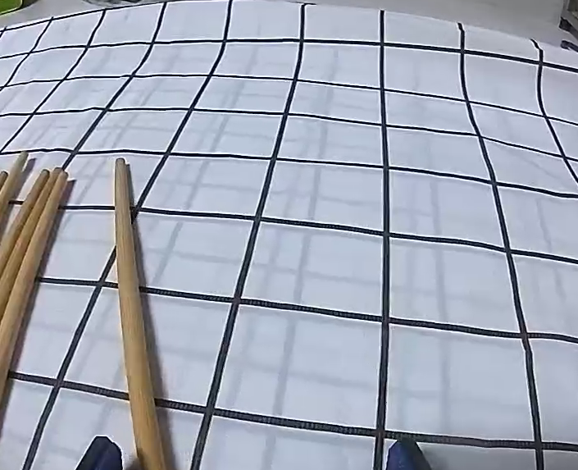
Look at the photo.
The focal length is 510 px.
Input: the depth at the surface at 130,217? Report lengths in centimetres.
Output: 18.6 centimeters
Input: which one is more distant the surface at 388,347 or the surface at 384,213
Output: the surface at 384,213
Input: Can you tell how much farther the camera is from the surface at 379,24 than from the surface at 389,266? Report lengths in centimetres.
Output: 11.1 centimeters
Input: Which has the lower depth value, the surface at 483,377 or the surface at 125,255?
Output: the surface at 483,377
Input: Distance between the surface at 389,266 and the surface at 130,217 please
Report lengths in centimetres.
Output: 9.7 centimeters
